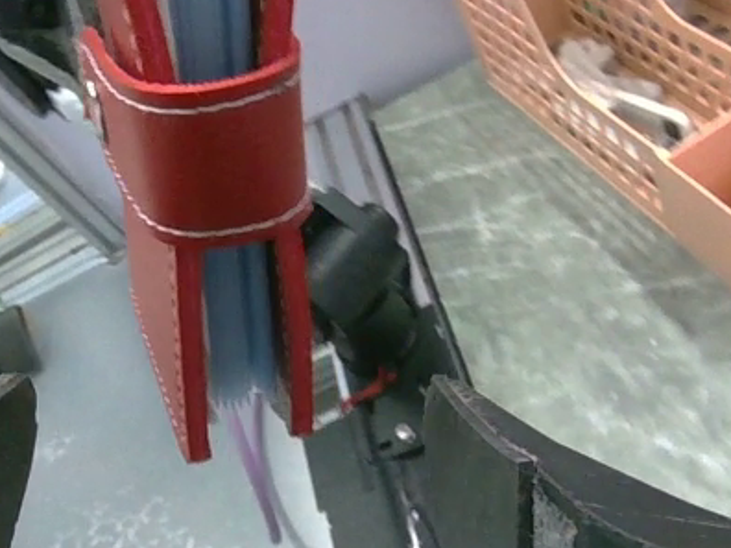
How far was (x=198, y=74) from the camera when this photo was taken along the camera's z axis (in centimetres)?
9.4

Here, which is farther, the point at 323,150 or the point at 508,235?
the point at 323,150

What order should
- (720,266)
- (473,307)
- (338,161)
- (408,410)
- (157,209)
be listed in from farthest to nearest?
(338,161), (473,307), (408,410), (720,266), (157,209)

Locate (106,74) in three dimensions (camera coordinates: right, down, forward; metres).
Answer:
(-0.033, -0.025, 0.098)

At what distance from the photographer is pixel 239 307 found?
116mm

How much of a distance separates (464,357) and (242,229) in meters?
0.51

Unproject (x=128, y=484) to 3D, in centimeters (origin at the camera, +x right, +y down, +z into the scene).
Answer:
(-19.9, 17.6, 64.6)

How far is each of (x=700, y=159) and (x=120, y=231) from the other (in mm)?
567

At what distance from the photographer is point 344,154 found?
77.3 cm

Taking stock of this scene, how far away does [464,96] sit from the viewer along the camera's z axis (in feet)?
2.49

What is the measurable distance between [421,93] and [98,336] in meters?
0.40

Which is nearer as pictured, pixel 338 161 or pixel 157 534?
pixel 157 534

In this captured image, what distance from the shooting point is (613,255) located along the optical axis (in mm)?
596

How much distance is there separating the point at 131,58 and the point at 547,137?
62.5cm

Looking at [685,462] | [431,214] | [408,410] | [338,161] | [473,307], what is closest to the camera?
[685,462]

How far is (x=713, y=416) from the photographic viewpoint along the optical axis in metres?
0.50

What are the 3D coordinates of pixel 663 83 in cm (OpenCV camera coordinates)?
(22.2, -14.4, 64.4)

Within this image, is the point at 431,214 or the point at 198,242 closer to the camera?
the point at 198,242

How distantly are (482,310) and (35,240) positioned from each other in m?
0.58

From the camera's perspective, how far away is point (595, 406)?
0.53m

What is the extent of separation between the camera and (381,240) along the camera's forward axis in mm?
519

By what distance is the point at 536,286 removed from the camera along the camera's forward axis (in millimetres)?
606

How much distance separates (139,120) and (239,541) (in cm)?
52.8
